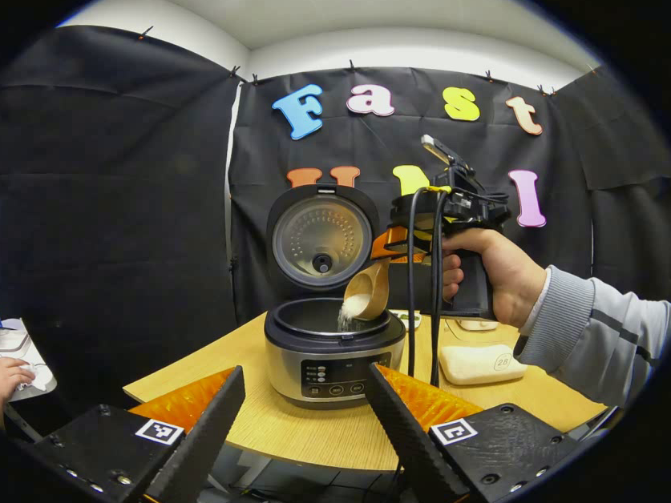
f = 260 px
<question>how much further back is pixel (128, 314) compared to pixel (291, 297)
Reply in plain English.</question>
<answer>I'd say 165 mm.</answer>
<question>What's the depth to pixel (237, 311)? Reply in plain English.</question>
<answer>Approximately 1123 mm.</answer>
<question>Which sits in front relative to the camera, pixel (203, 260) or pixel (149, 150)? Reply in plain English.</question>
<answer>Closer: pixel (149, 150)</answer>
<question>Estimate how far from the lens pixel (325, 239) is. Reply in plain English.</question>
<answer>Its depth is about 495 mm.</answer>
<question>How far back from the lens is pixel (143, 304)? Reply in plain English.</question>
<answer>731 mm from the camera.</answer>
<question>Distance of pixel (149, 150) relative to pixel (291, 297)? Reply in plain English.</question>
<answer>My estimate is 829 mm.</answer>
